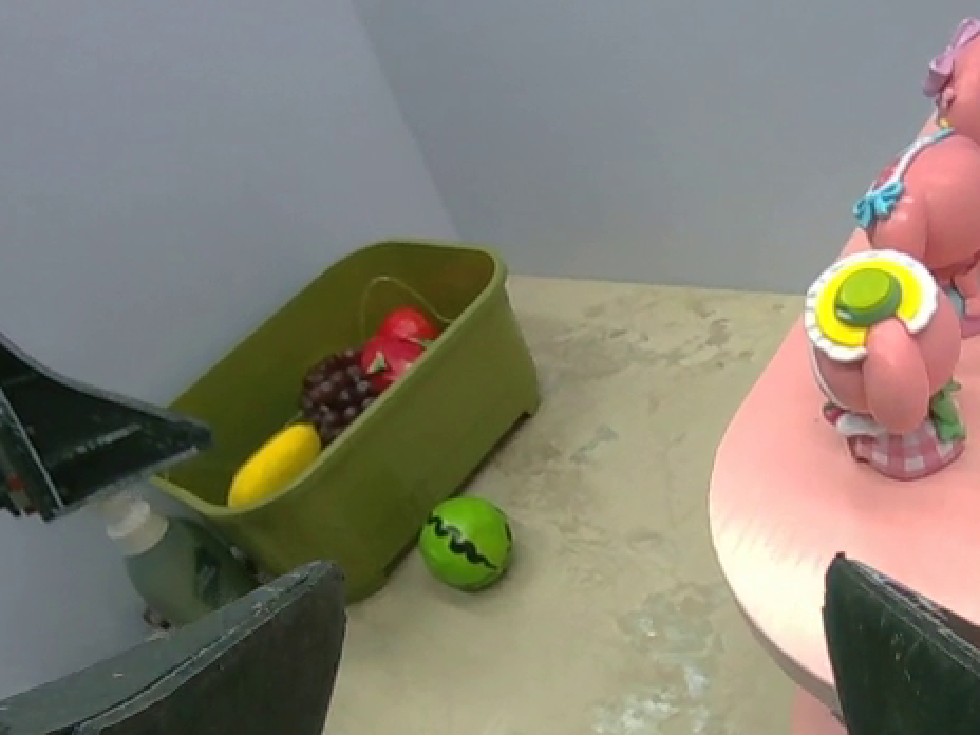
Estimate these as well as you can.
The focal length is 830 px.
For the green ball, the width is 79 mm.
The distance between the camera and the green ball comes out to 715 mm.
